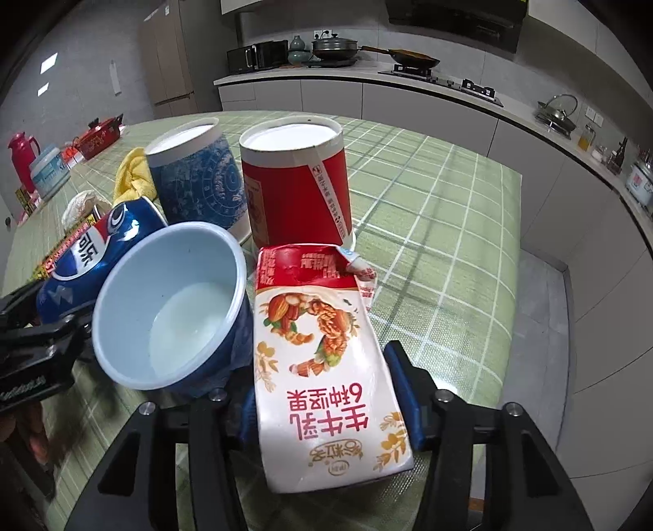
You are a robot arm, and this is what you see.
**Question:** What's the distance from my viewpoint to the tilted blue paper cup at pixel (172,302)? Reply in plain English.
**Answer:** The photo places the tilted blue paper cup at pixel (172,302) at a depth of 12.8 cm.

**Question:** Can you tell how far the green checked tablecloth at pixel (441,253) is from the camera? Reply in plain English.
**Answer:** The green checked tablecloth at pixel (441,253) sits 15.8 cm from the camera.

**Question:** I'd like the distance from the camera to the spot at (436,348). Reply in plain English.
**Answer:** The camera's distance to the spot at (436,348) comes out to 12.0 cm.

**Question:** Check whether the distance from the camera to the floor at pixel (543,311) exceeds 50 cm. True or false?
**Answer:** True

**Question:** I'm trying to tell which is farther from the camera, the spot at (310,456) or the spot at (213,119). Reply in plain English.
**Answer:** Given the spot at (310,456) and the spot at (213,119), the farther one from the lens is the spot at (213,119).

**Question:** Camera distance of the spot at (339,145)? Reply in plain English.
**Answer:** Judging by eye, the spot at (339,145) is 10.6 cm from the camera.

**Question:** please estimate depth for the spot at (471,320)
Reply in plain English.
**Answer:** The distance between the lens and the spot at (471,320) is 12.8 cm.

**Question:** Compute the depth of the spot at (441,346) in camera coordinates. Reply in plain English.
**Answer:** Seen from the camera, the spot at (441,346) lies at a depth of 12.0 cm.

